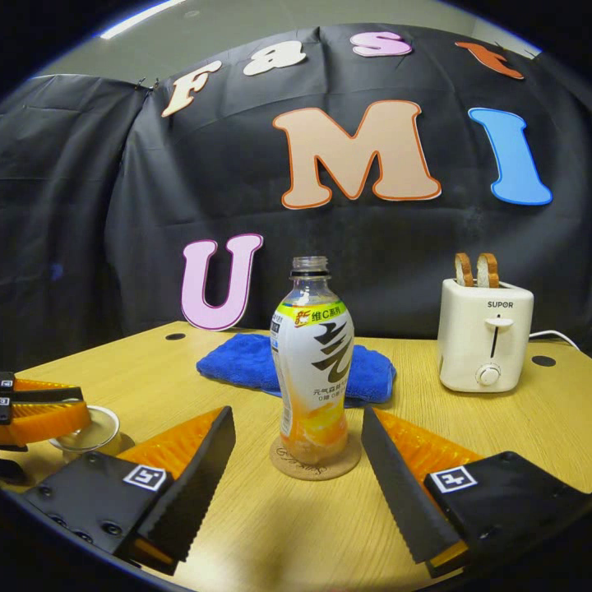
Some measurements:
Could you estimate the x, y, z coordinates of the bottle relative to the camera? I'd like them in millimeters, and the axes are x right, y down, z forward.
(2, 20, 165)
